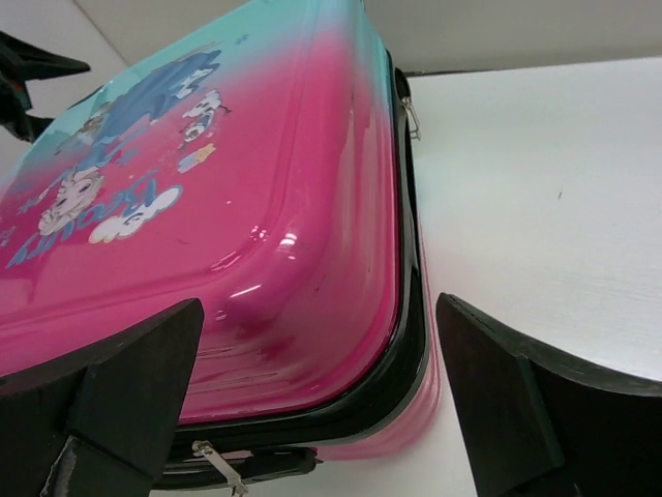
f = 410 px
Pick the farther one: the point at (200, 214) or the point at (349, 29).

the point at (349, 29)

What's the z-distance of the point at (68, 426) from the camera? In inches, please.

about 3.0 inches

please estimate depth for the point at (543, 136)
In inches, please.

about 18.0 inches

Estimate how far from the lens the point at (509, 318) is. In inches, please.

about 14.0 inches

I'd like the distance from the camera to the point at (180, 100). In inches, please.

about 11.9 inches

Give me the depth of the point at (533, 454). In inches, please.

about 3.1 inches

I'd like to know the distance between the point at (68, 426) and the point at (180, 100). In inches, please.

about 10.9 inches

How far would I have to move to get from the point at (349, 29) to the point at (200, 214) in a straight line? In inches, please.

about 6.7 inches

